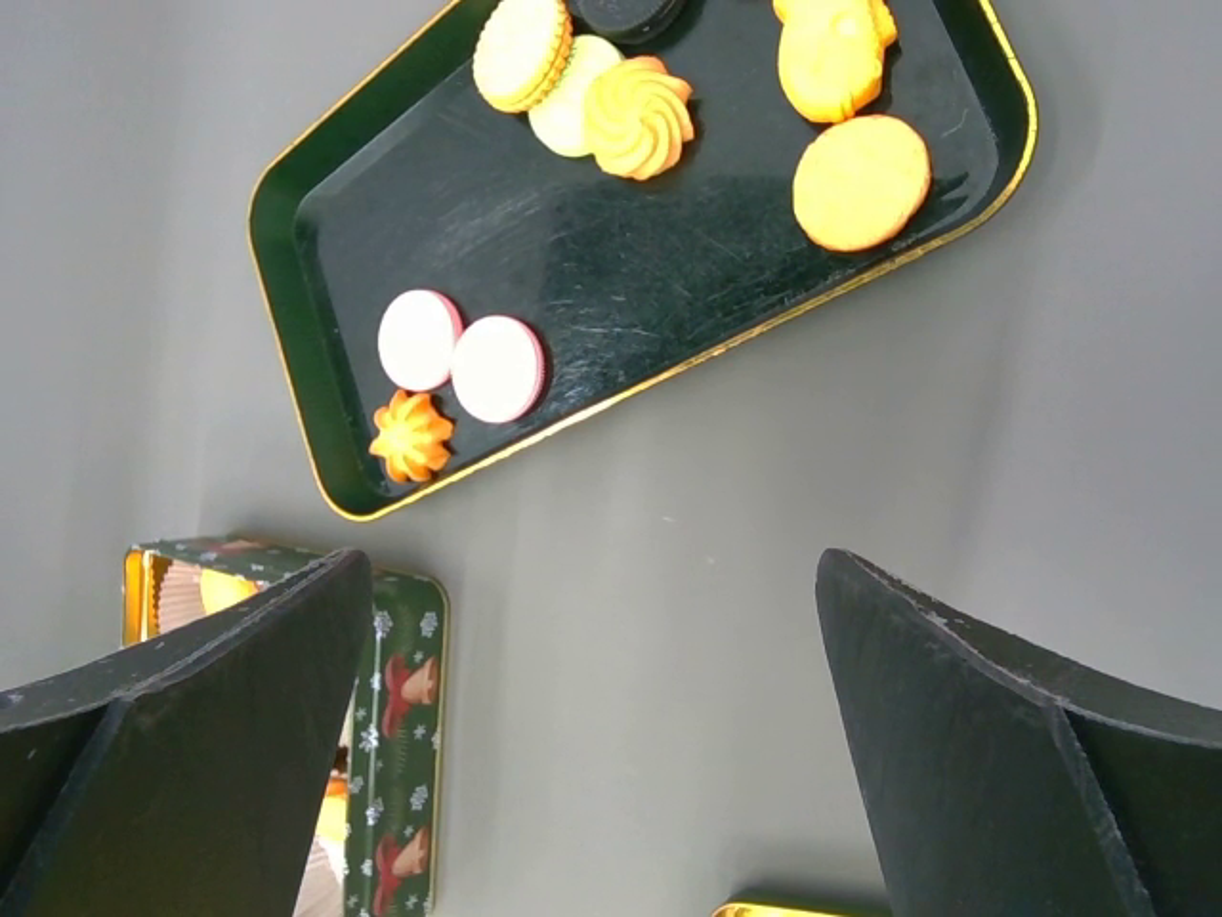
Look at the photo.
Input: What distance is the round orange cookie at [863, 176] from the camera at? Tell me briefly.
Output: 23.9 cm from the camera.
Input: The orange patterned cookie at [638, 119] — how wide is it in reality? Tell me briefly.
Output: About 3.9 cm.
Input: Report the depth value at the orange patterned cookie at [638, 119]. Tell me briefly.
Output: I'd estimate 26.7 cm.
